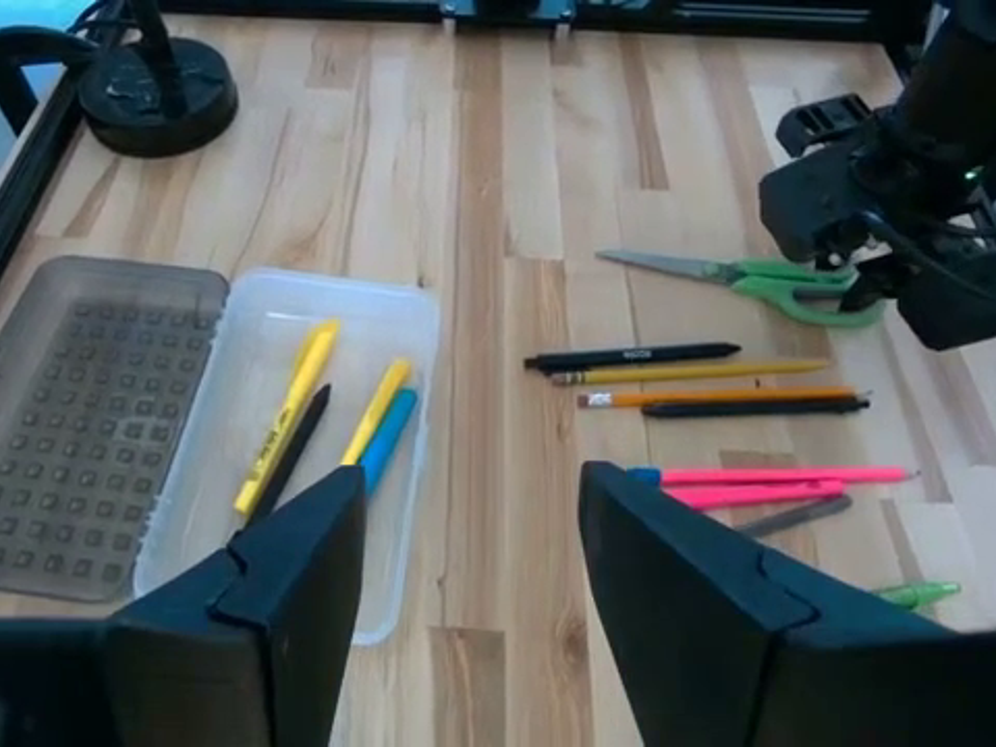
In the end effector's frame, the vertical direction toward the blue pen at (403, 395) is down.
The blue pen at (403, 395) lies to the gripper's left.
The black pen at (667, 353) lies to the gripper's right.
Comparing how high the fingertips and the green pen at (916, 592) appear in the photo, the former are higher.
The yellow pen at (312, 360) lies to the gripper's left.
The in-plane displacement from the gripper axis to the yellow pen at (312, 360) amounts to 7.7 cm to the left and 7.9 cm down.
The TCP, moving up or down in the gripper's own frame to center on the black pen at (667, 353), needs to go 7.9 cm down.
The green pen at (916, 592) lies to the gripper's right.
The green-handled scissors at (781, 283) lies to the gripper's right.
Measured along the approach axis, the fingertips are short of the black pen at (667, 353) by 32.5 cm.
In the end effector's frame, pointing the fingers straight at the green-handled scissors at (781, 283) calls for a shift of 24.5 cm to the right and 4.1 cm down.
